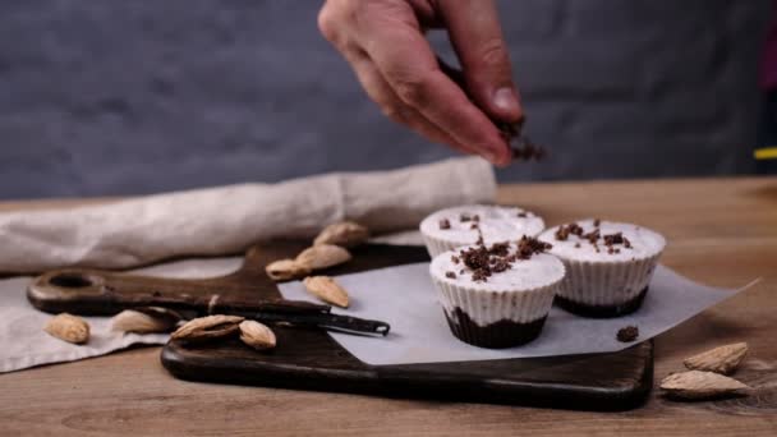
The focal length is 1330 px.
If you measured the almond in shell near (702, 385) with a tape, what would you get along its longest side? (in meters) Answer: 0.041m.
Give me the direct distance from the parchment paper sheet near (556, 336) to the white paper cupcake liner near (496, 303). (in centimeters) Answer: I get 3.8cm.
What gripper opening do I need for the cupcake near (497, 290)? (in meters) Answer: Probably around 0.062m.
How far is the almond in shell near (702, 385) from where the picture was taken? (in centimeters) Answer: 61.3cm.
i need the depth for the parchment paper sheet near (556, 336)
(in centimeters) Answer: 68.6cm.
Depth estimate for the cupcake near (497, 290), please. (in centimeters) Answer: Somewhere near 67.2cm.
